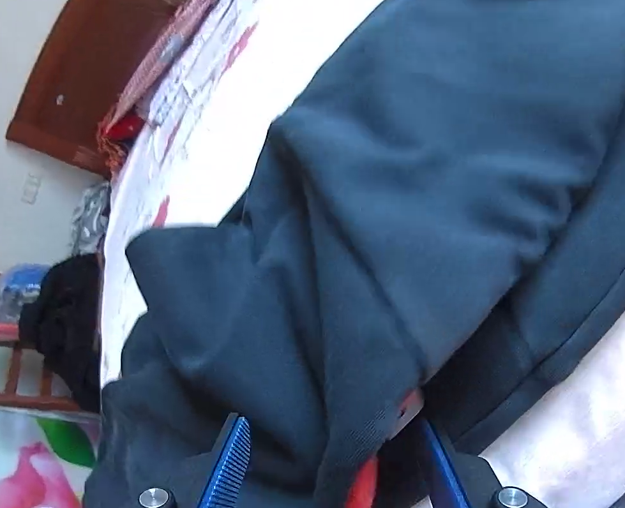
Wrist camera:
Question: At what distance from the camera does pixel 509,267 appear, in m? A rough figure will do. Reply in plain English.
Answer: From the lens, pixel 509,267 is about 0.10 metres away.

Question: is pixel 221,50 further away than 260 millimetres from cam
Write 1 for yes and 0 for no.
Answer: 1

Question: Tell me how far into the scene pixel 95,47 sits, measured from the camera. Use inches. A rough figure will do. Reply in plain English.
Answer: Relative to the camera, pixel 95,47 sits at a depth of 58 inches.

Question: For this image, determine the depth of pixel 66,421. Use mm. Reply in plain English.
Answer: Along the camera's viewing axis, pixel 66,421 is 1304 millimetres out.

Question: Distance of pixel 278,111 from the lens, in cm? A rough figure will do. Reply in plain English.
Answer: The distance from the camera to pixel 278,111 is 32 centimetres.

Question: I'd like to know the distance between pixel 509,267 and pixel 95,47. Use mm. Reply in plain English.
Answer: Pixel 95,47 lies at a distance from pixel 509,267 of about 2023 millimetres.

